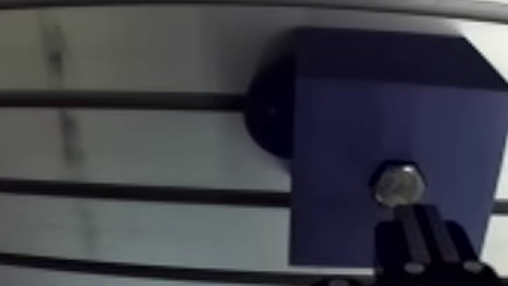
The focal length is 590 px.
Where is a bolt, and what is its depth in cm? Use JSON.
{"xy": [399, 184], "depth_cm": 19.9}
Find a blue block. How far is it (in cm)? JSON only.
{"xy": [349, 131], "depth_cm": 19.4}
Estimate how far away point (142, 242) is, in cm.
30.0
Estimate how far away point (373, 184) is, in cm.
20.1
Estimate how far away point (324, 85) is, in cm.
18.8
